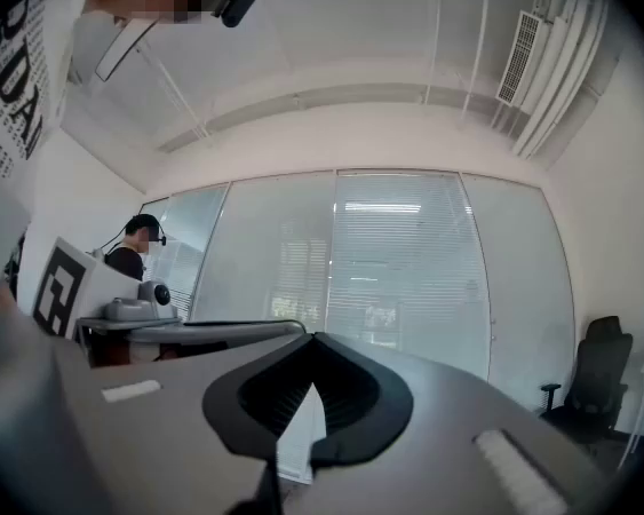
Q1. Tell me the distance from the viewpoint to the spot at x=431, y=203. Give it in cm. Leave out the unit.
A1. 113.4

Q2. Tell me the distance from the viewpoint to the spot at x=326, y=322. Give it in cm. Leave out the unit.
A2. 99.7

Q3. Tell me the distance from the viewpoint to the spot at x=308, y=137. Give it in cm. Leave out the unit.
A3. 153.1

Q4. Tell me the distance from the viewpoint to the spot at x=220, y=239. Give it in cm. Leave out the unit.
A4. 130.5

